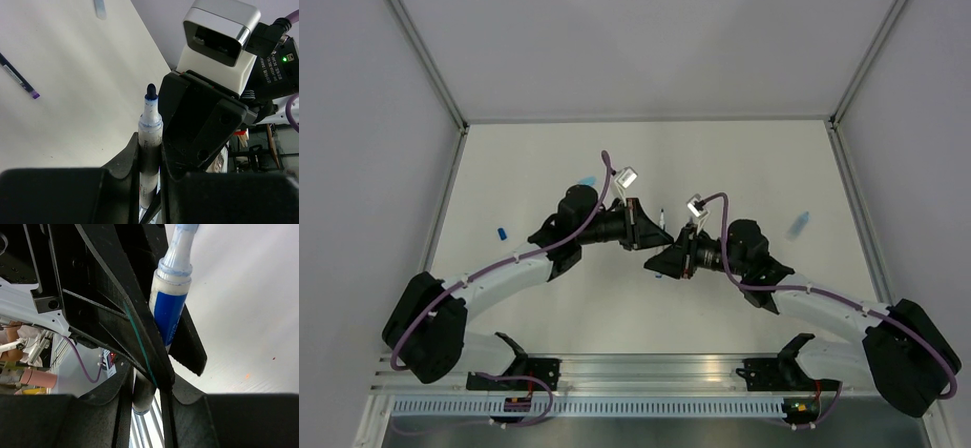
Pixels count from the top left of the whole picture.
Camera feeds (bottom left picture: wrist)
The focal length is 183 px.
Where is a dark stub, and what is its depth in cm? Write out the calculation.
Location: (142, 394)
Endpoints: (133, 391), (154, 395)
Apparent size = √((154 − 133)² + (395 − 391)²) = 21 px
Actual size ≈ 1.3 cm
Depth = focal length × actual size / apparent size = 183 × 1.3 / 21 = 11.3 cm
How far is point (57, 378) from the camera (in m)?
0.83
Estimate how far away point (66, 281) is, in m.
0.10
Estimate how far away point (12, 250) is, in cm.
17.0
